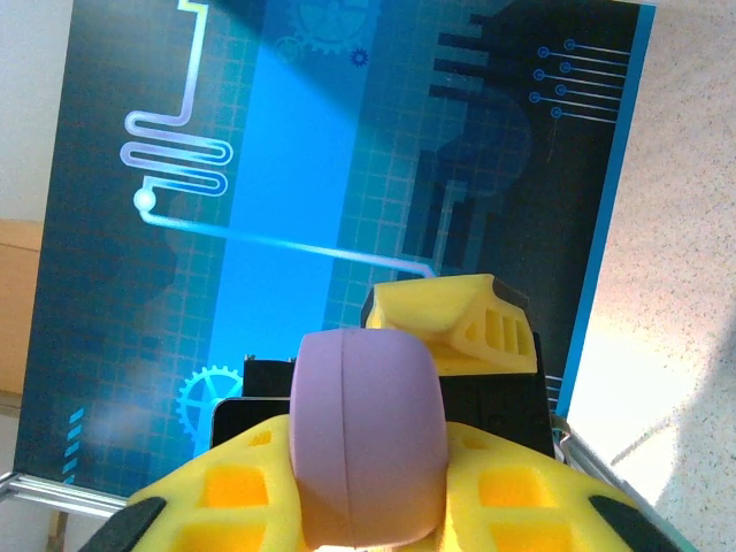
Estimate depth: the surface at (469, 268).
748 mm

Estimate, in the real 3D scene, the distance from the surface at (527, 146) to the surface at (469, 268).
219 mm

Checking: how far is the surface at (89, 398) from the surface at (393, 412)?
923 mm

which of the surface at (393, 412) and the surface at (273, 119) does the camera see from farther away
the surface at (273, 119)

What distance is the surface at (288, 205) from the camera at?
766 mm

